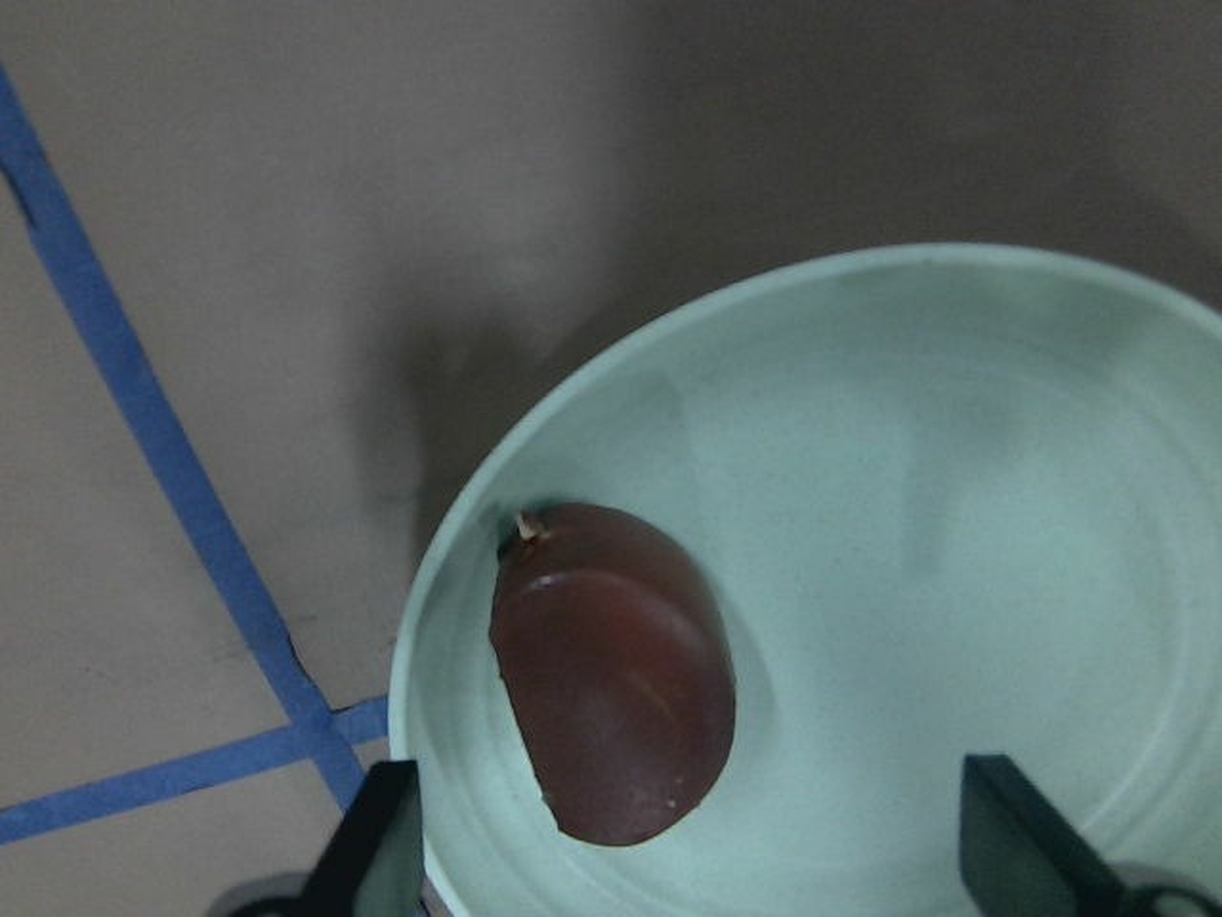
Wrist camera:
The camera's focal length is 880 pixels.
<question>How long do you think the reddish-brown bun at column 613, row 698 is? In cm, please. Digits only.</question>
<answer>6.4</answer>
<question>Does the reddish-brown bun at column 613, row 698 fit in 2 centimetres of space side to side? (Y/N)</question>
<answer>N</answer>
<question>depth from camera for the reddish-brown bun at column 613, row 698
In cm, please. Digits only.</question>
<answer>15.5</answer>
